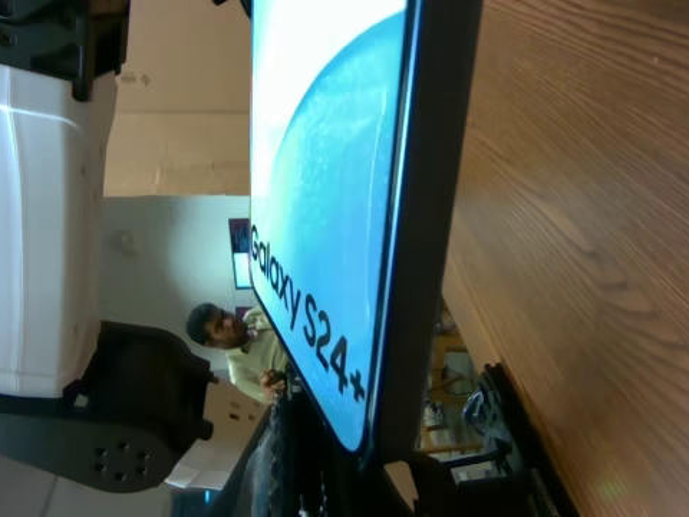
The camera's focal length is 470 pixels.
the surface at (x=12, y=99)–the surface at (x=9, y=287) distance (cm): 9.4
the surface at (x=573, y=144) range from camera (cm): 39.7
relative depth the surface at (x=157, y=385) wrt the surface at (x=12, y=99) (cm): 11.3
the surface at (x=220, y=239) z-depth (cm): 375.9
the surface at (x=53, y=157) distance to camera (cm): 20.2
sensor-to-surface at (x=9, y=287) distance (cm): 22.5
